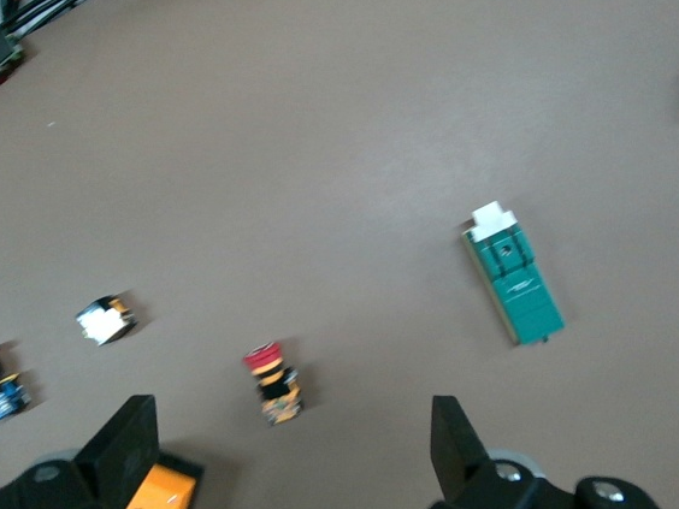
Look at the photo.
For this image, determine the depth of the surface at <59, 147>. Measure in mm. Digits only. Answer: 510
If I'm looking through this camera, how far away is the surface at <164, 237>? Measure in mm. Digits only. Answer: 500
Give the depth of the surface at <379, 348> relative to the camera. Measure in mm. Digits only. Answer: 479
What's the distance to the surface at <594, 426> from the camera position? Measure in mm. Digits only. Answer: 458
